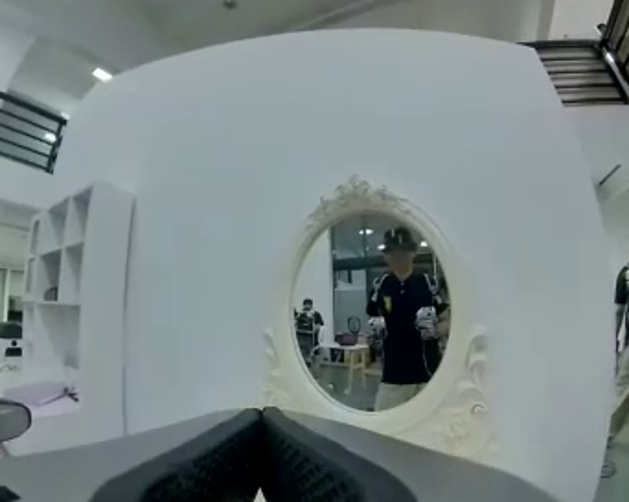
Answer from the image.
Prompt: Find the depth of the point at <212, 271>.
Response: Approx. 39.8 in.

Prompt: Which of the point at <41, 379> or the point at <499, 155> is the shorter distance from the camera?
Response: The point at <499, 155>.

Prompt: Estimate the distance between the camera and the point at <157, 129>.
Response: Approx. 54.8 in.

